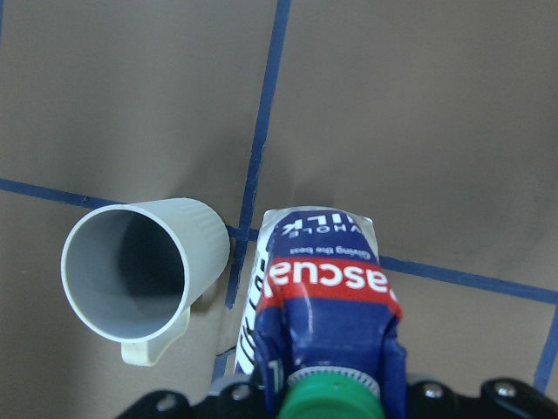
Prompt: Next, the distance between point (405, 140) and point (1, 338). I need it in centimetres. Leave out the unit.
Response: 39.5

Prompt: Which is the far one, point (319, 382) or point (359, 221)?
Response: point (359, 221)

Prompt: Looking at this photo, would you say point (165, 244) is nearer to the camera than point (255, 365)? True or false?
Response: false

